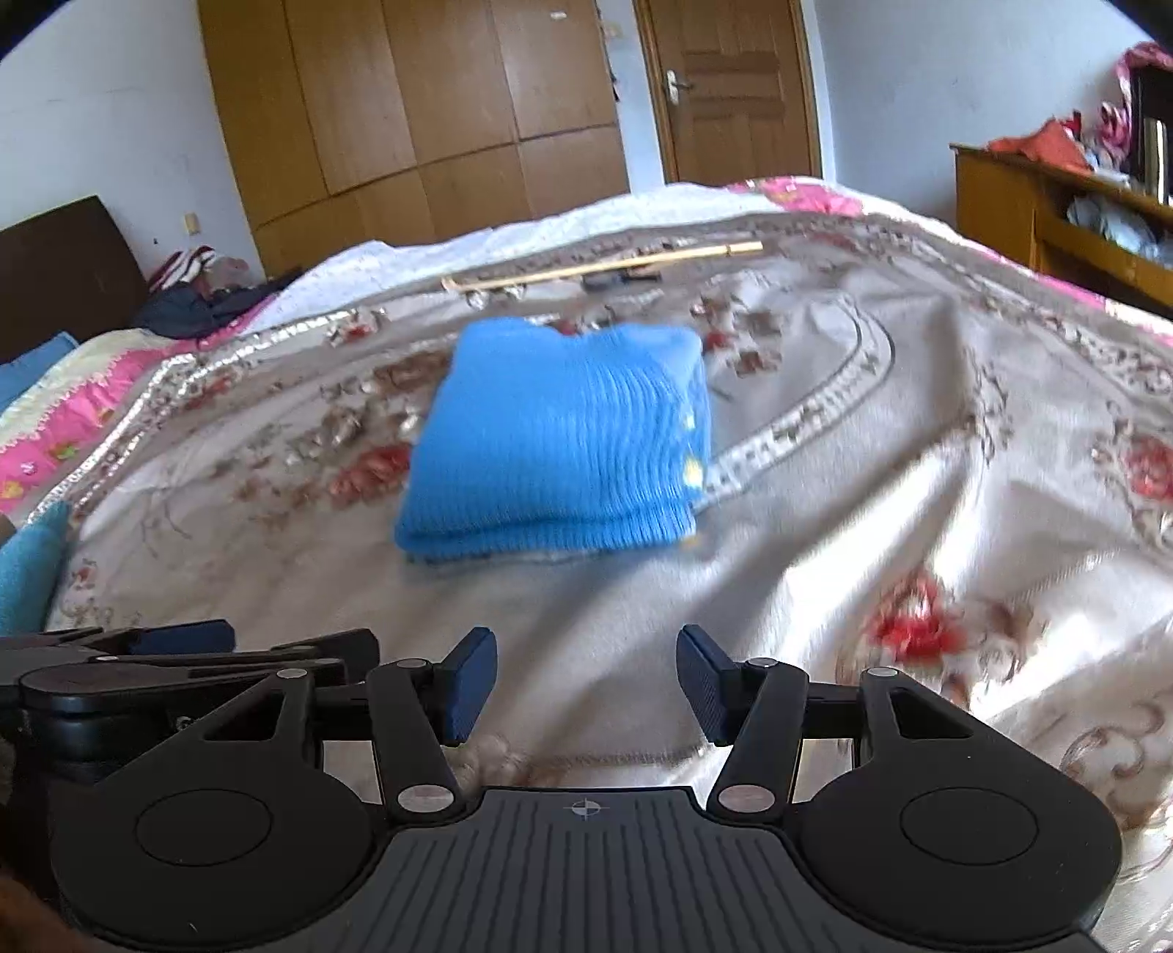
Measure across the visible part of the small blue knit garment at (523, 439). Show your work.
Actual span: about 16.5 cm
Edges: (421, 439), (709, 439)
Apparent span = 709 - 421 = 288 px
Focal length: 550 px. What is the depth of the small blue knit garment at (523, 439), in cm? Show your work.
Distance = focal length * actual span / apparent span = 550 * 16.5 / 288 = 31.5 cm
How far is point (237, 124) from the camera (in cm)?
157.3
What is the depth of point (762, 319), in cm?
43.3
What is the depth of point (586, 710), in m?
0.205
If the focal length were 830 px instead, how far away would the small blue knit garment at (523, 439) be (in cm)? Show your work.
Distance = focal length * actual span / apparent span = 830 * 16.5 / 288 = 47.6 cm
